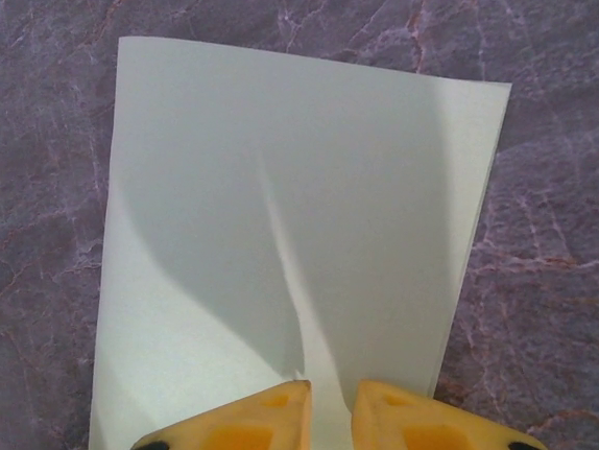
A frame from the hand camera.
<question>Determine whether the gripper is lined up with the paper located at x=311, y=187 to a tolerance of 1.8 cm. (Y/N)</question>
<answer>N</answer>
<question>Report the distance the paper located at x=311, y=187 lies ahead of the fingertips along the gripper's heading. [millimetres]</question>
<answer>24 mm</answer>
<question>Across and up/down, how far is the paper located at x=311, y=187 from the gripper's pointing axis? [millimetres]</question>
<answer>left 6 mm and up 43 mm</answer>
